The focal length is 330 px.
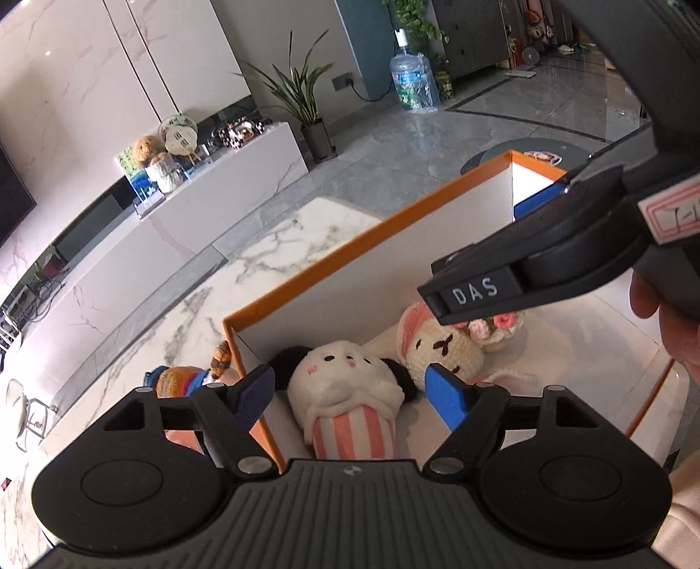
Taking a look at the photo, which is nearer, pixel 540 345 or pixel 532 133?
pixel 540 345

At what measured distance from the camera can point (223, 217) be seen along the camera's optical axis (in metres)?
1.399

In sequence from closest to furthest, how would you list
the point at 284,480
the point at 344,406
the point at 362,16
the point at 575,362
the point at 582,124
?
the point at 284,480 → the point at 344,406 → the point at 575,362 → the point at 582,124 → the point at 362,16

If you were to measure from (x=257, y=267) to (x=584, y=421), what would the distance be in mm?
432

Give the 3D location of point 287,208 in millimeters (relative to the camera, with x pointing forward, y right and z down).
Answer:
(1407, -286, -374)

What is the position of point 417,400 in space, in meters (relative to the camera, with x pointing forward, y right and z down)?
(0.248, 0.052, 0.087)

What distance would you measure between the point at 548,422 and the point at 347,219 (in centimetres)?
41.9

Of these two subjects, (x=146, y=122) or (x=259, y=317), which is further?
(x=146, y=122)

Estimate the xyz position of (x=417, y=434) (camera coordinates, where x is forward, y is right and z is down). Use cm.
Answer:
(22.9, 5.0, 10.8)

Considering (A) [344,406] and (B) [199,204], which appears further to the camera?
(B) [199,204]

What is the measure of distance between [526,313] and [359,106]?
2076 mm

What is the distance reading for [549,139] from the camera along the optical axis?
474 millimetres

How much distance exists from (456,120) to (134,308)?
6.364ft

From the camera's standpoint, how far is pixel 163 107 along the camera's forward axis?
1.174 metres

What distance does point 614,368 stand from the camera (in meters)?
0.201

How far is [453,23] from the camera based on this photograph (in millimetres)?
1641

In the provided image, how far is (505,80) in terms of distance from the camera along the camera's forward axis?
2025 mm

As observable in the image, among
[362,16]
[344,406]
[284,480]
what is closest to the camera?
[284,480]

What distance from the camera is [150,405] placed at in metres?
0.074

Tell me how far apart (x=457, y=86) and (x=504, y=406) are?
2.677 meters

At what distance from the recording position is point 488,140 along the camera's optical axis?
1354mm

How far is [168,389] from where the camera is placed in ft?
0.867

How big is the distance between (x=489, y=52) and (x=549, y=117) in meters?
1.173
